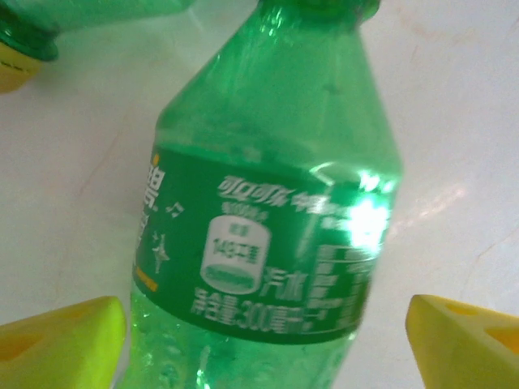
to line up with the gripper, the green bottle at (31, 23) should go in the frame to the right.
From the jaws, the yellow cap at (19, 68) is off to the left as seen in the photo.
